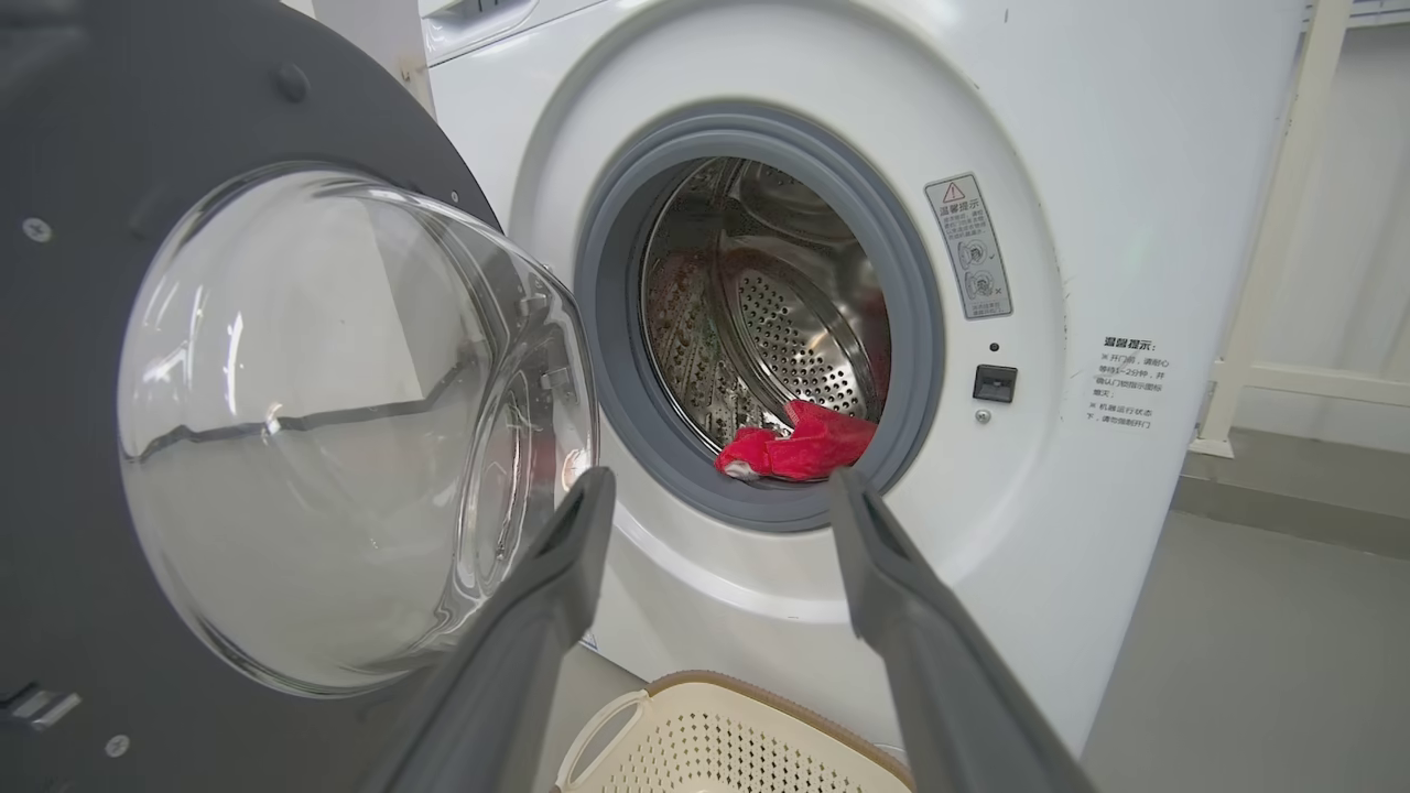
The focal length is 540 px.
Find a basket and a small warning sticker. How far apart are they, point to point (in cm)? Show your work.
Basket: at (717, 736), depth ≈ 52.0 cm
Small warning sticker: at (956, 202), depth ≈ 29.4 cm
Offset in the image plane ≈ 45.4 cm
Depth offset = 52.0 - 29.4 = 22.6 cm
Total distance = √(offset in the image plane² + depth offset²) = √(45.4² + 22.6²) = 50.7 cm
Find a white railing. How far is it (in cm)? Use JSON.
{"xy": [1240, 372], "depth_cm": 82.1}
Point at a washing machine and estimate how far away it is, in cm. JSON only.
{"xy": [888, 210], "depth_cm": 31.4}
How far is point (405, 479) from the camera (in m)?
0.27
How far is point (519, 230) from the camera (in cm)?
49.4
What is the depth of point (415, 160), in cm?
33.8
